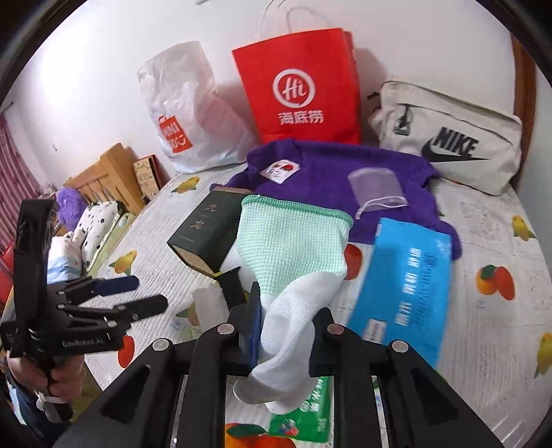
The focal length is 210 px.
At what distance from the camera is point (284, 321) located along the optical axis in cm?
8.0

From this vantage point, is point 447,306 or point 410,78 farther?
point 410,78

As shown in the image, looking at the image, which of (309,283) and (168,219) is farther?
(168,219)

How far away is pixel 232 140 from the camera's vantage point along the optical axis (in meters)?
0.449

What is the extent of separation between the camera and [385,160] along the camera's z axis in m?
0.356

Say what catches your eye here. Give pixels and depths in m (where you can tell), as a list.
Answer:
- green packet (307, 417)
- beige Nike pouch (449, 138): 0.262 m
- tissue pack (404, 286): 0.156 m
- sock (293, 262): 0.115 m

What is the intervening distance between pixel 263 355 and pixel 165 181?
98.1cm

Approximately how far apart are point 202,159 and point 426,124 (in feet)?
1.594

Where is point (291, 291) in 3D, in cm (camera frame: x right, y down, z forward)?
(0.5, 2.5, 9.0)

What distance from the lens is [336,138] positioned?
39.5 cm

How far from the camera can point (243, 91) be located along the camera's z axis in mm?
480

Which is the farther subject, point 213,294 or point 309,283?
point 213,294

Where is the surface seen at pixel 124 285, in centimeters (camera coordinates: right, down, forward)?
(-18.1, 5.9, 19.2)

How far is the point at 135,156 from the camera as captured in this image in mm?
788

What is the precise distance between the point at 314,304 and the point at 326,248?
0.043 meters

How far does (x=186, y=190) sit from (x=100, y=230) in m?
0.915

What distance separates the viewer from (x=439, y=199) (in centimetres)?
28.3

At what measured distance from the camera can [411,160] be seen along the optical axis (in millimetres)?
324
